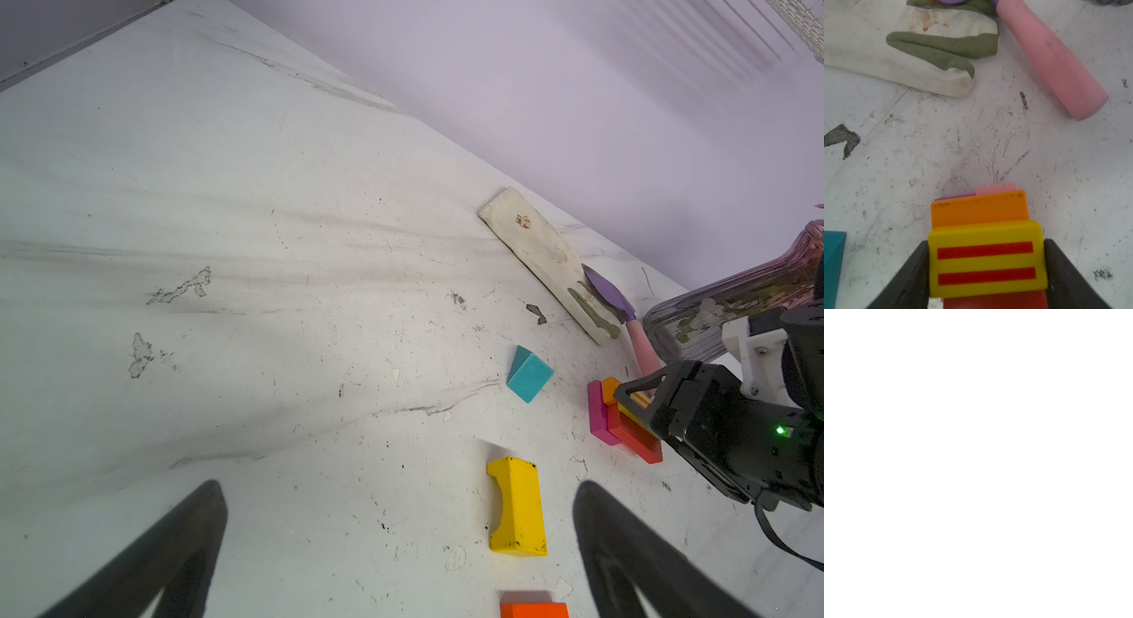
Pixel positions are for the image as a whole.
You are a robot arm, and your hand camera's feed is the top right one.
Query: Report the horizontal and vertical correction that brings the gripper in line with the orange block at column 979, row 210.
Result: Left: 0.3 centimeters, up: 1.1 centimeters
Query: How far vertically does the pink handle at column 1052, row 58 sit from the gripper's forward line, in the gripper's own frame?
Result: Up: 8.6 centimeters
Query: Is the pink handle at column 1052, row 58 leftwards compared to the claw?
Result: No
